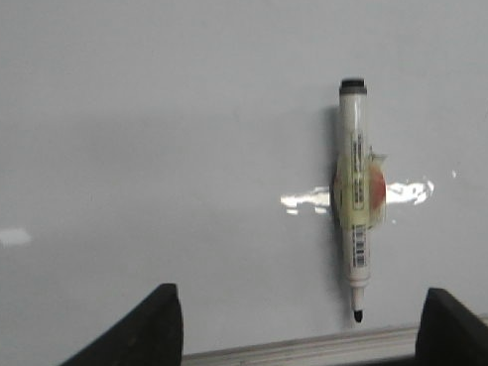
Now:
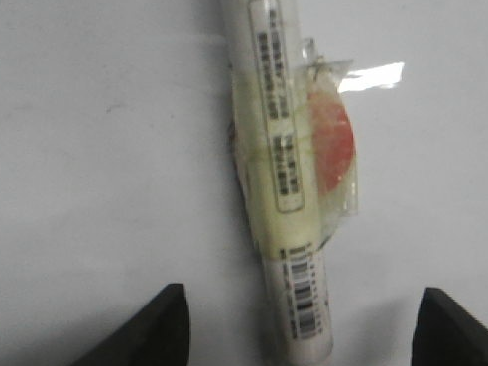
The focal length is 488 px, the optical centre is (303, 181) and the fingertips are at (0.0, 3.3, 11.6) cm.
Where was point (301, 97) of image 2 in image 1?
[366, 166]
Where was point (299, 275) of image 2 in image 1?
[359, 237]
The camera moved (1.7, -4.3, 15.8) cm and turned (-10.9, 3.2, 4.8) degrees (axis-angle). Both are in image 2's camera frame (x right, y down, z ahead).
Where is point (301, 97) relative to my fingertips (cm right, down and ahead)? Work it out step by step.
Same point in image 1: (366, 166)
Lens distortion: small
With the camera's turn undone = (366, 166) rotated by (10.9, -3.2, -4.8) degrees = (334, 68)
Parallax in x = 334 - 301 = 33 px
Pixels from centre = 334 - 303 = 31 px
Depth = (focal length * move right - pixels from centre * move ahead) / parallax = (488 * 1.7 - 31 * 15.8) / 33 = (829.6 - 489.8) / 33 = 339.8 / 33 = 10.3 cm
Right of the camera = (x - centre x) * depth / focal length = (301 - 303) * 10.3 / 488 = 0.0 cm
Down from the camera = (y - centre y) * depth / focal length = (97 - 181) * 10.3 / 488 = -1.8 cm
Offset = (right, down, depth) - fingertips = (0.0, -1.8, 10.3) - (0.0, 3.3, 11.6) = (0.0, -5.1, -1.3) cm
Would the fingertips close on that exact spot? no
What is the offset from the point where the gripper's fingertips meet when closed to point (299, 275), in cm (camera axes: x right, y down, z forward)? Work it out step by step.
Same point in image 1: (359, 237)
Lens distortion: small
With the camera's turn undone = (359, 237) rotated by (10.9, -3.2, -4.8) degrees = (332, 140)
Parallax in y = 140 - 275 = -135 px
Pixels from centre = 140 - 181 = -41 px
Depth = (focal length * move down - pixels from centre * move ahead) / parallax = (488 * (-4.3) - (-41) * 15.8) / (-135) = (-2098.4 - (-647.8)) / (-135) = -1450.6 / (-135) = 10.7 cm
Right of the camera = (x - centre x) * depth / focal length = (299 - 303) * 10.7 / 488 = -0.1 cm
Down from the camera = (y - centre y) * depth / focal length = (275 - 181) * 10.7 / 488 = 2.1 cm
Offset = (right, down, depth) - fingertips = (-0.1, 2.1, 10.7) - (0.0, 3.3, 11.6) = (-0.1, -1.2, -0.9) cm
Would the fingertips close on that exact spot? maybe
